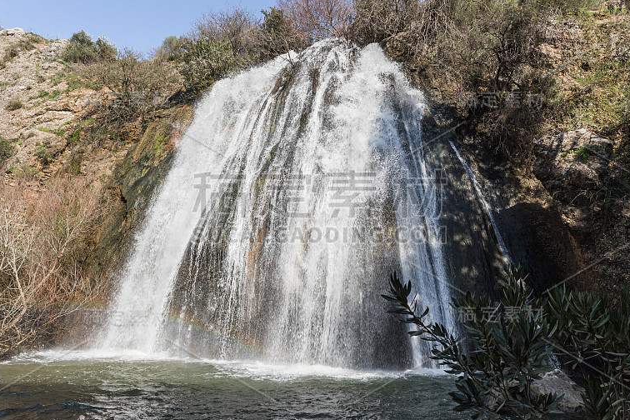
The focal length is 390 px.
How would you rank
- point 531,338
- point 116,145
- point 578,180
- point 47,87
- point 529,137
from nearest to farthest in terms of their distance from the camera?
point 531,338, point 578,180, point 529,137, point 116,145, point 47,87

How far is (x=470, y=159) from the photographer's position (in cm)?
964

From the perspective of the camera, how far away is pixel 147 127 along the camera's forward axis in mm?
13959

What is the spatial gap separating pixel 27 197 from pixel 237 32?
35.8 ft

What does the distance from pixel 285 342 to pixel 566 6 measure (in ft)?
42.4

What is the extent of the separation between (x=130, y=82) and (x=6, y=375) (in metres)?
12.4

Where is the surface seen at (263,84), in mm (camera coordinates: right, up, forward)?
(-1814, 4440, 13665)

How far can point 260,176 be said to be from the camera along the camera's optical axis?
10.00m

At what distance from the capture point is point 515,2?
42.1ft

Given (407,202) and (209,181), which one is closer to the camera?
(407,202)

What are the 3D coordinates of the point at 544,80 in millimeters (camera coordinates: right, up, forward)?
(5852, 3305, 9830)

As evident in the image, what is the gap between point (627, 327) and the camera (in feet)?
7.97

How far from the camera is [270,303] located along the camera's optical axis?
8.17m

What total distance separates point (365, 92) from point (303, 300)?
6.69 m

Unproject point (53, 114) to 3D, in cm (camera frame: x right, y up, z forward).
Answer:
(-1071, 391, 1585)

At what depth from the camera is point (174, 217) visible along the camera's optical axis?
10.2 meters

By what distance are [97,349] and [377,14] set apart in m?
13.6

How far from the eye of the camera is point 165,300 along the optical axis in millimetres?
8757

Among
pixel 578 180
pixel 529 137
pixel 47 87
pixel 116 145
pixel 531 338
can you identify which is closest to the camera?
pixel 531 338

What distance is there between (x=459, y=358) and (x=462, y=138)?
27.7 ft

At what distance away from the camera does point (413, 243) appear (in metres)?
8.25

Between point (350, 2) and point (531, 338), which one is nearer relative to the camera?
point (531, 338)

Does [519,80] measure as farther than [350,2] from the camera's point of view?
No
